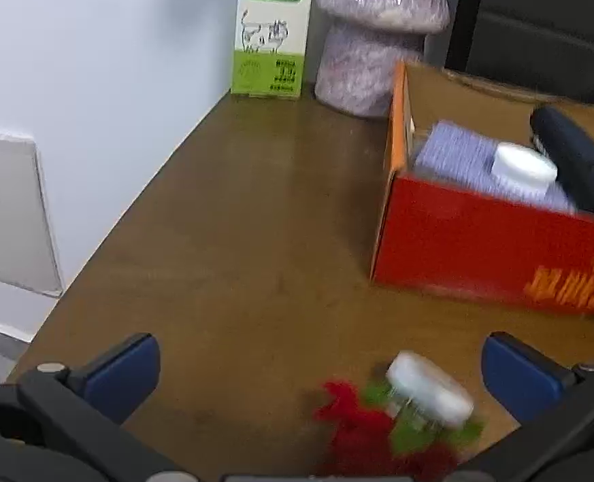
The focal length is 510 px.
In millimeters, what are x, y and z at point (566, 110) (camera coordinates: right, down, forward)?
(248, -119, 411)

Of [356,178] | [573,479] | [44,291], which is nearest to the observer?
[573,479]

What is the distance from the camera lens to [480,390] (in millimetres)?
226

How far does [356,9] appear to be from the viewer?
41.9cm

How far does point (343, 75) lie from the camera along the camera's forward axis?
1.566 feet

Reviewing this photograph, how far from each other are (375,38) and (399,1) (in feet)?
0.154

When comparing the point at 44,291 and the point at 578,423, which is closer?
the point at 578,423

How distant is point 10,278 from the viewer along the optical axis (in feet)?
2.988

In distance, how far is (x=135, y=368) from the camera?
122 millimetres

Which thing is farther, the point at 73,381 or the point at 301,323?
the point at 301,323

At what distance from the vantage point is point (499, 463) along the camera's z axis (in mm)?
64

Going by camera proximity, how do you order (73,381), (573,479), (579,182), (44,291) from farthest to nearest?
1. (44,291)
2. (579,182)
3. (73,381)
4. (573,479)

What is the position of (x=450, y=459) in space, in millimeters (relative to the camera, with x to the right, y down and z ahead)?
(62, 91, 189)

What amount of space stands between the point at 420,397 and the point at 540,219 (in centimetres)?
11.3

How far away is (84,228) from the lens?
2.636ft

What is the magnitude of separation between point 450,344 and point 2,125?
767 millimetres

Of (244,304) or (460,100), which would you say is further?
(460,100)

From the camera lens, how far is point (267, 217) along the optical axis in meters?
0.332

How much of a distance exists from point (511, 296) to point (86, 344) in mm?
226

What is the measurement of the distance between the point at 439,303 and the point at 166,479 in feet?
0.771

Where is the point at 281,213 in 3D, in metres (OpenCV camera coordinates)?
(-0.010, -0.018, 0.337)

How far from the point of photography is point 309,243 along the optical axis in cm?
31.2

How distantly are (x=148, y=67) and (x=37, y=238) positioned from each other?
407mm
